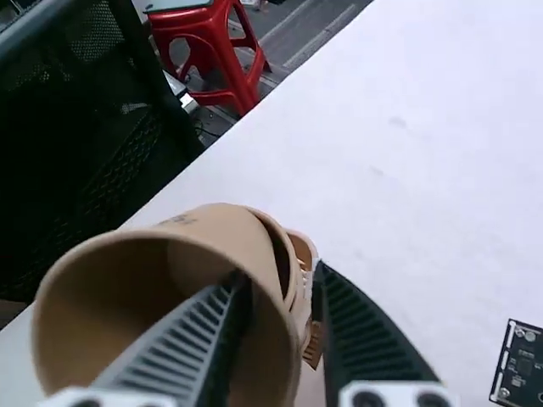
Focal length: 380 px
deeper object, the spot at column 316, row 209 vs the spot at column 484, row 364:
The spot at column 316, row 209.
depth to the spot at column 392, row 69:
391mm.
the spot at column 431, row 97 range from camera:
367mm.
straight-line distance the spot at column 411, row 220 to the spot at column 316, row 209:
80mm.
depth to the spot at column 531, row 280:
286mm.
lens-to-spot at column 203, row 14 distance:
940mm.
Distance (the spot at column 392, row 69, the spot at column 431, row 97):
51mm.
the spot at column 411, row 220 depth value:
323mm.
